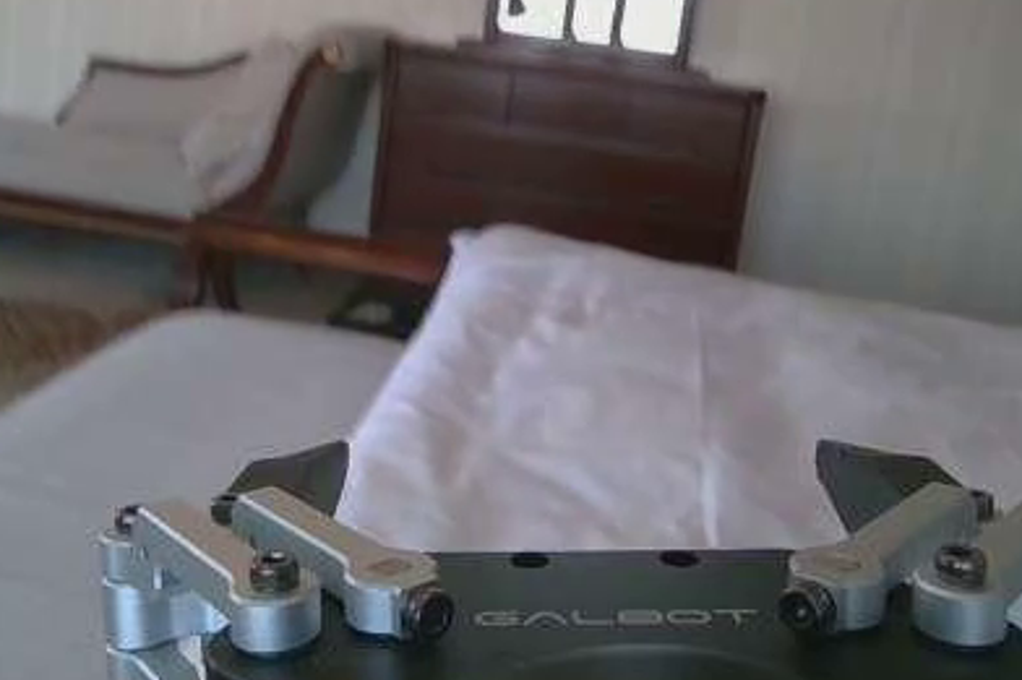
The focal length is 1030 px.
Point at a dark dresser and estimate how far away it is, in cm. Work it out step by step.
Location: (590, 149)
Edges: (381, 136), (752, 168)
Span in the image = √((752 - 381)² + (168 - 136)²) = 372 px
Actual span ≈ 112.0 cm
Distance = focal length × actual span / span in the image = 1030 × 112.0 / 372 = 310.1 cm
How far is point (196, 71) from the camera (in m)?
3.552
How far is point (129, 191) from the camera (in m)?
2.989
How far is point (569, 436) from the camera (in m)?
0.903
